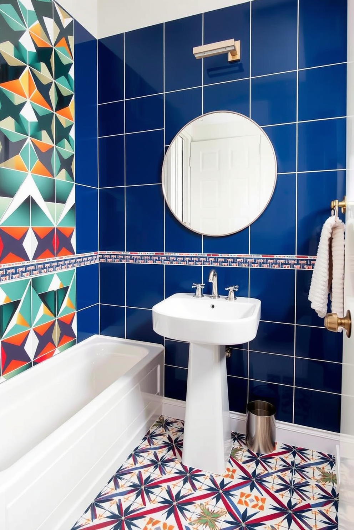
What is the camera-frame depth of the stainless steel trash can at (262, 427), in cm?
198.1
